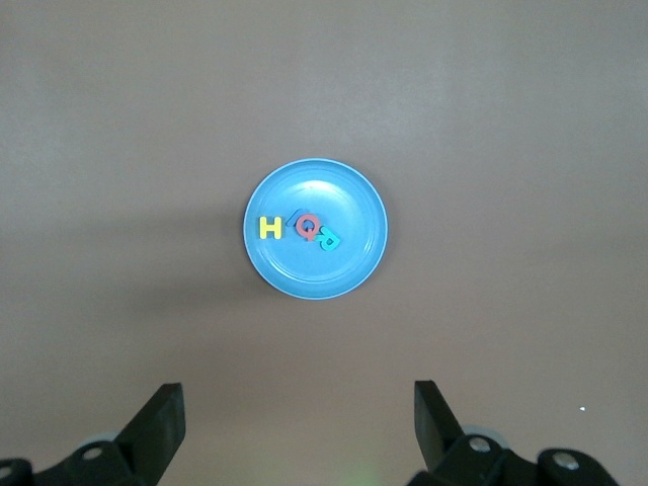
Can you tell how far point 47,290 is from the camera? No need to be exact. Answer: approx. 56 cm
What's the straight distance from point 323,114 over to point 448,67? No need to be exact. Answer: approx. 18 cm
From the camera, how far is point 448,67? No need to be exact. Answer: approx. 53 cm
What's the camera depth reading for point 42,413? No need to be exact. Answer: approx. 60 cm
When you look at this photo, can you tell me which of the two, point 343,89 or point 46,412, is positioned farther away from the camera that took it? Answer: point 46,412
I'd like to know the distance between point 343,89 and point 46,412. No need to be exact. Answer: approx. 66 cm
i need the depth for point 224,335
No need to be exact. Answer: approx. 59 cm
